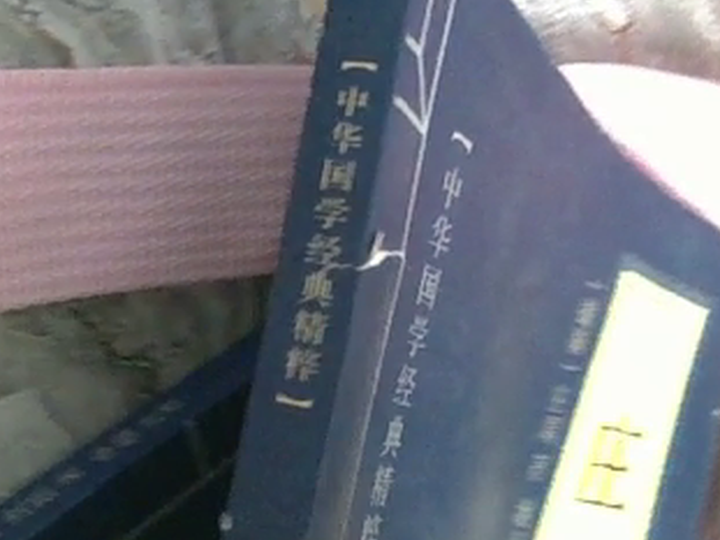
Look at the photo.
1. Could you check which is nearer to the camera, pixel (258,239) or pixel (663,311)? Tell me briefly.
Pixel (258,239), I think.
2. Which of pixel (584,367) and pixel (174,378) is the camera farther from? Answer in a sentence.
Pixel (584,367) lies farther out.
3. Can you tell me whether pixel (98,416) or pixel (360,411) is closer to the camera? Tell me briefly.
Pixel (360,411), I think.
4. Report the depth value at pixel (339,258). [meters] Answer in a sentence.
It's roughly 0.078 m from the lens.
